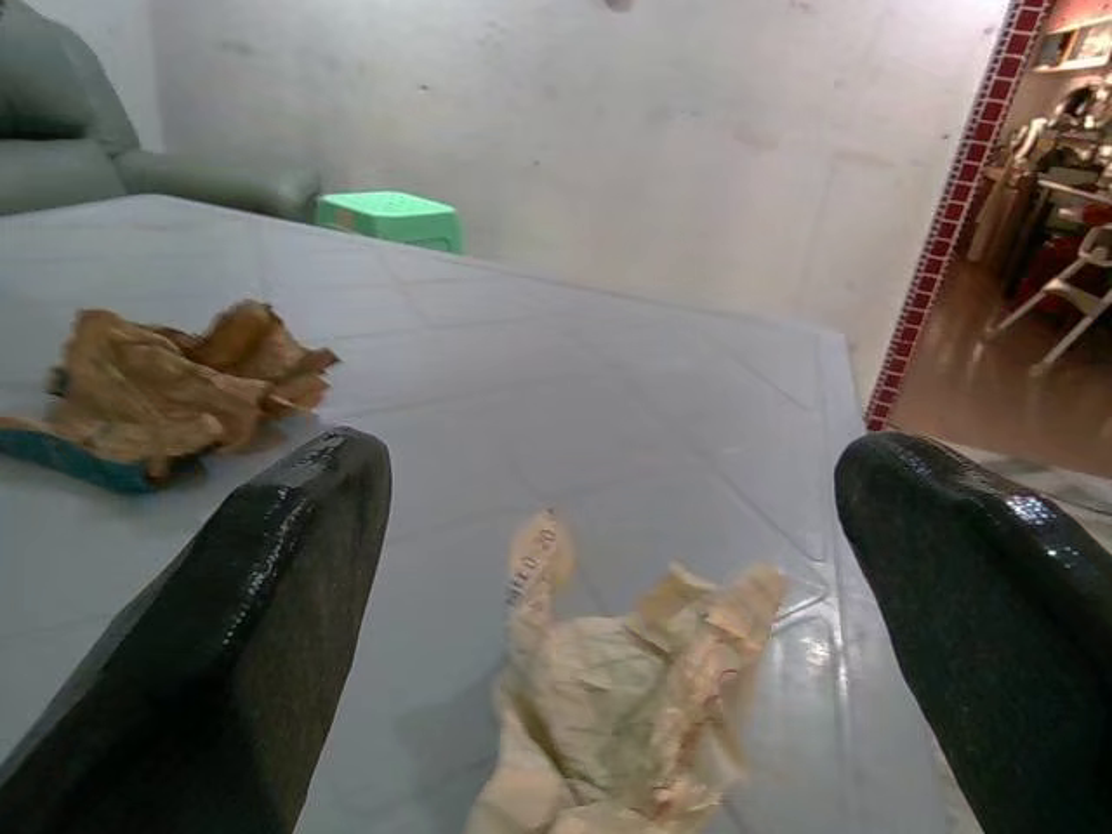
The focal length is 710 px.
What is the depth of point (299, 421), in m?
0.367
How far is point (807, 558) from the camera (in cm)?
31.7
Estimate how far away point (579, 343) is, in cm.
53.0
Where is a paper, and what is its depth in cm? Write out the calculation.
Pixel: (619, 708)
Opposite edges: (503, 672), (745, 710)
Size in the image = sqrt((745 - 503)^2 + (710 - 672)^2) = 245 px
Real size ≈ 7.4 cm
Distance from the camera = focal length * real size / size in the image = 710 * 7.4 / 245 = 21.4 cm
